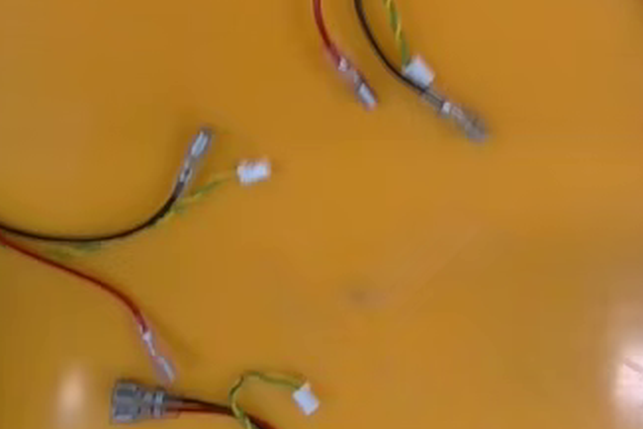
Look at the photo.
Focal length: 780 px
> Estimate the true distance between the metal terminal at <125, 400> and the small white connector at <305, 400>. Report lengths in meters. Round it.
Approximately 0.06 meters.
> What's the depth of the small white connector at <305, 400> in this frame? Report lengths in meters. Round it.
Approximately 0.25 meters.
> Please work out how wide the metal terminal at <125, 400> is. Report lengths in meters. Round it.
Approximately 0.02 meters.
